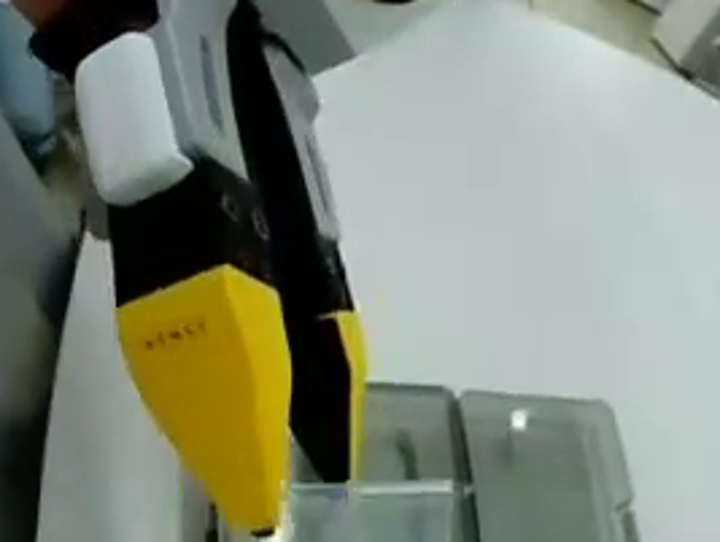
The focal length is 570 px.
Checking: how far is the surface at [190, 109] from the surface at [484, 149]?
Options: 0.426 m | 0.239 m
0.426 m
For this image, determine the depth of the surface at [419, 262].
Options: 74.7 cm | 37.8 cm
37.8 cm
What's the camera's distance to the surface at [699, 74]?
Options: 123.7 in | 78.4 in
123.7 in
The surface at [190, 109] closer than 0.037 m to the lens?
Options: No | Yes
No
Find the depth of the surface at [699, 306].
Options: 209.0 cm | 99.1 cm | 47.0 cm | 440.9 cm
47.0 cm
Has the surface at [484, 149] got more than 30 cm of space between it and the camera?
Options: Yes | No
Yes
